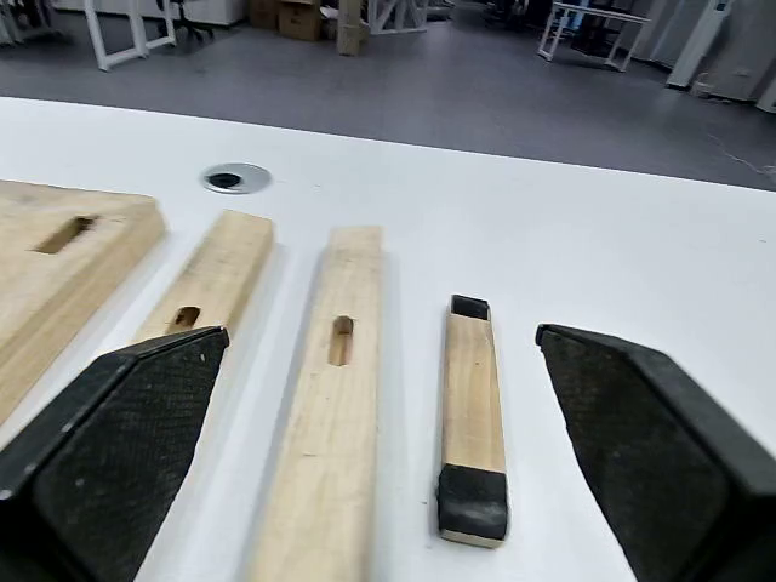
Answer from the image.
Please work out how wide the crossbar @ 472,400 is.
approx. 2.6 cm
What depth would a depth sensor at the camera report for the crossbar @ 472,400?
approx. 17.1 cm
